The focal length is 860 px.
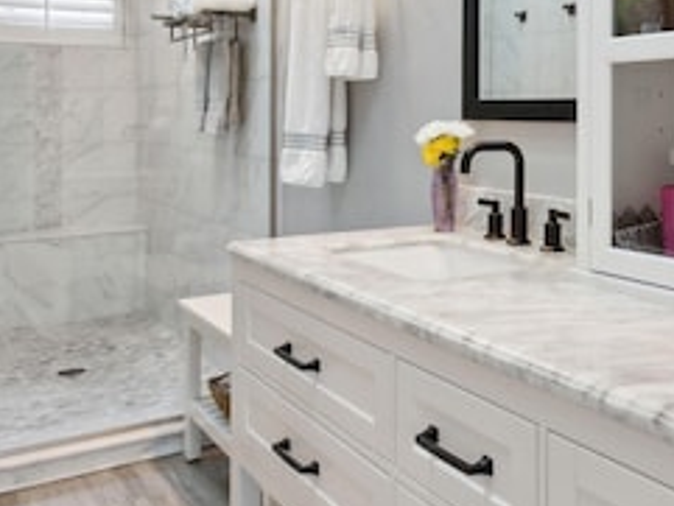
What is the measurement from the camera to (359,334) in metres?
1.34

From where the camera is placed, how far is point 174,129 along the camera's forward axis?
161 inches

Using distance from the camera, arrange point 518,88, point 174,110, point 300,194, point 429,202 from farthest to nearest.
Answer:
point 174,110 > point 300,194 > point 429,202 > point 518,88

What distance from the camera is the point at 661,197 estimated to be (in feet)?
4.14

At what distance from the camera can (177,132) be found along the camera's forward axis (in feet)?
13.3

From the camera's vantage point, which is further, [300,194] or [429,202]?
[300,194]

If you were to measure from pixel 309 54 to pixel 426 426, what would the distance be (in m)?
1.66

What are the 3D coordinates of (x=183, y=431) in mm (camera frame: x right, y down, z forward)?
(-492, 590, 3196)

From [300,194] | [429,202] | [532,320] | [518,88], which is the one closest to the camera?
[532,320]

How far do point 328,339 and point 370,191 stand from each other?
119 cm

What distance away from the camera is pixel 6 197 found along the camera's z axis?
168 inches

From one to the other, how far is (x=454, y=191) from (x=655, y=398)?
50.2 inches

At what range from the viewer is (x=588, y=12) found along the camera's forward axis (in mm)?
1337

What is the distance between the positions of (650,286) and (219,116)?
259cm

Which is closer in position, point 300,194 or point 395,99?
point 395,99

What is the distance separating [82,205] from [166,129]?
624 millimetres

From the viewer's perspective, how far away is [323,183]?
262cm

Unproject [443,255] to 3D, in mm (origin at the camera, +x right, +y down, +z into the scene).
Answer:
(247, 3, 1955)

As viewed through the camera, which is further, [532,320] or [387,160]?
[387,160]

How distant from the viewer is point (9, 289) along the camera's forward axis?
14.2 ft

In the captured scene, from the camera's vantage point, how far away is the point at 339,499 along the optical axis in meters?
1.46

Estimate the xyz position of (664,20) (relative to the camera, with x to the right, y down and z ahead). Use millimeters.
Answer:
(490, -347, 1194)

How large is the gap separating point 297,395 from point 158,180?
9.46ft
